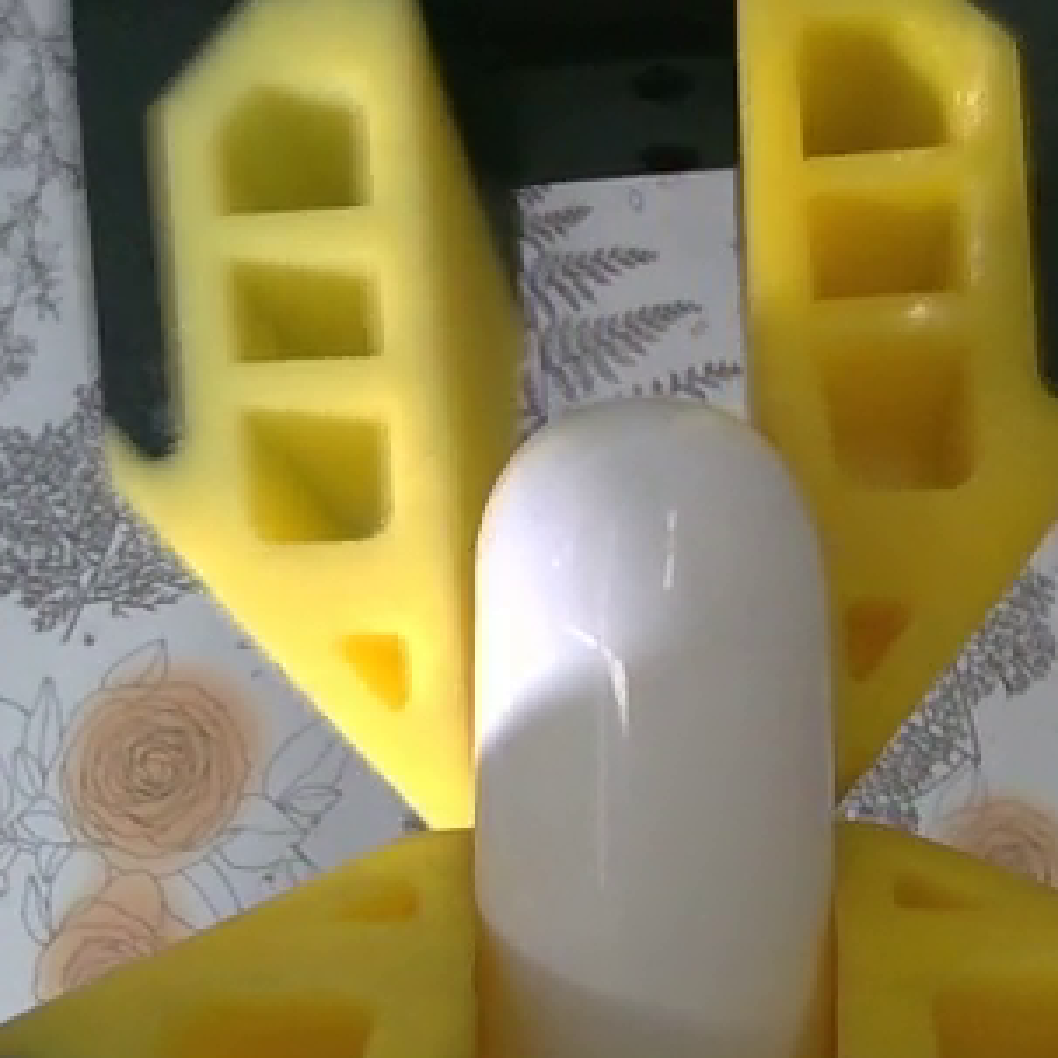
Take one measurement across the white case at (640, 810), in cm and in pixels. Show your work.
Actual size: about 2.0 cm
Edges: (476, 810), (832, 810)
Apparent size = 832 - 476 = 356 px
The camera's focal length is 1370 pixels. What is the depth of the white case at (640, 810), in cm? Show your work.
Depth = focal length * actual size / apparent size = 1370 * 2.0 / 356 = 7.7 cm
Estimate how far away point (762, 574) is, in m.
0.08
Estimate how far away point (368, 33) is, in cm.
9.9
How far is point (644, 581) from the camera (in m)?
0.08
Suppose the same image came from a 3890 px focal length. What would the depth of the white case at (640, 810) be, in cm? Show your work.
Depth = focal length * actual size / apparent size = 3890 * 2.0 / 356 = 21.9 cm
